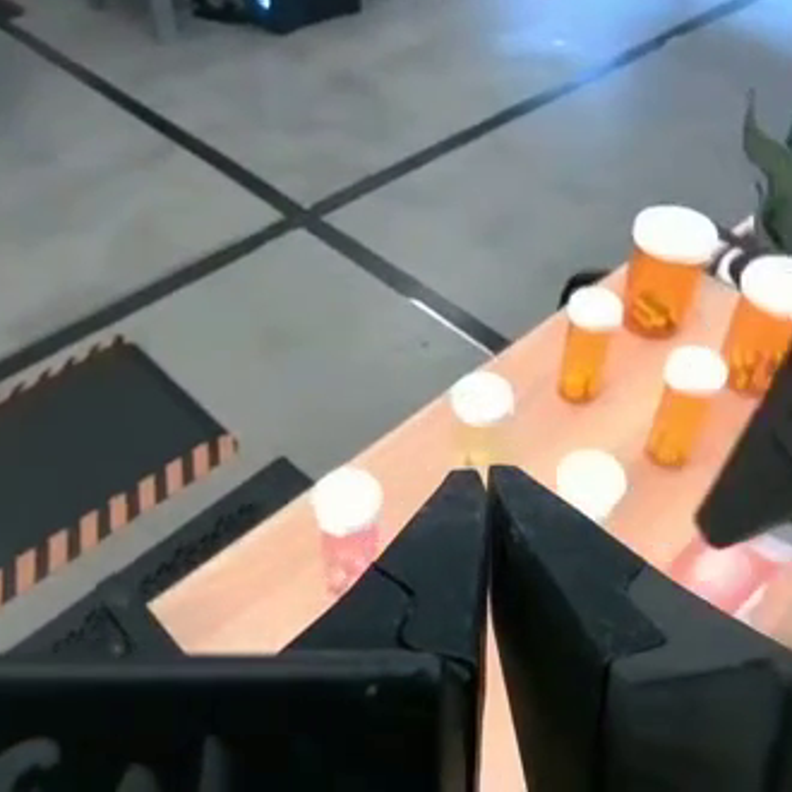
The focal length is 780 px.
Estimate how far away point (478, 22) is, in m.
3.439
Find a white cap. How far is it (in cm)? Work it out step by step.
Pixel: (673, 229)
Edge pixels: (634, 235), (718, 235)
Apparent size = 718 - 634 = 84 px
Actual size: about 4.6 cm
Depth = focal length * actual size / apparent size = 780 * 4.6 / 84 = 42.7 cm
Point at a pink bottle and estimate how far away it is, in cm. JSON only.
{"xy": [726, 574], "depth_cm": 22.7}
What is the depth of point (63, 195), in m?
2.414
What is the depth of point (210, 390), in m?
1.825
